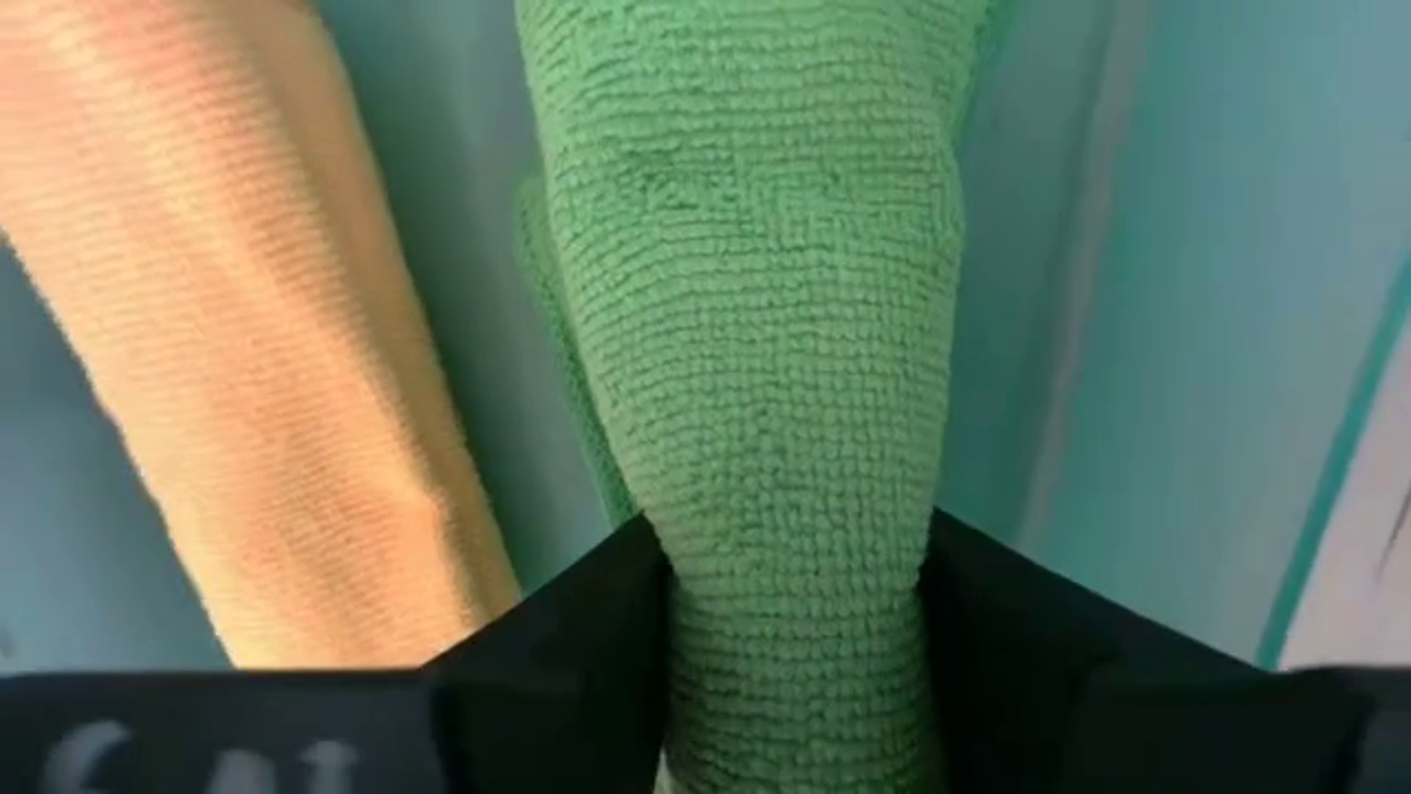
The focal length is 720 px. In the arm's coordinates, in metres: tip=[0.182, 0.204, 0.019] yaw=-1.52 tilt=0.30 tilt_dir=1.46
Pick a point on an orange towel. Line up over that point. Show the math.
Orange towel: at (199, 223)
Where the gripper would land: (777, 529)
Gap right in the picture ≈ -0.077 m
Gap up in the picture ≈ 0.046 m
Picture right, in the arm's axes = (cos(yaw), sin(yaw)) = (cos(-1.52), sin(-1.52)) = (0.051, -0.999)
Picture up, in the arm's axes = (-sin(yaw), cos(yaw)) = (0.999, 0.051)
Move = gap right × picture right + gap up × picture up = -0.077 × (0.051, -0.999) + 0.046 × (0.999, 0.051) = (0.042, 0.079) m
Target = tip + move = (0.182, 0.204) + (0.042, 0.079) = (0.224, 0.283) m
Distance to move = √(0.042² + 0.079²) = 0.089 m
Lined up to begin with (within 0.02 m)? 0.089 ≥ 0.02, so no
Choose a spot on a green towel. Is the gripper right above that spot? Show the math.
Green towel: at (741, 206)
Where the gripper would land: (777, 529)
Gap right in the picture ≈ -0.002 m
Gap up in the picture ≈ 0.048 m
Picture right, in the arm's axes = (cos(yaw), sin(yaw)) = (cos(-1.52), sin(-1.52)) = (0.051, -0.999)
Picture up, in the arm's axes = (-sin(yaw), cos(yaw)) = (0.999, 0.051)
Move = gap right × picture right + gap up × picture up = -0.002 × (0.051, -0.999) + 0.048 × (0.999, 0.051) = (0.048, 0.004) m
Target = tip + move = (0.182, 0.204) + (0.048, 0.004) = (0.230, 0.208) m
Distance to move = √(0.048² + 0.004²) = 0.048 m
Lined up (within 0.02 m)? 0.048 ≥ 0.02, so no
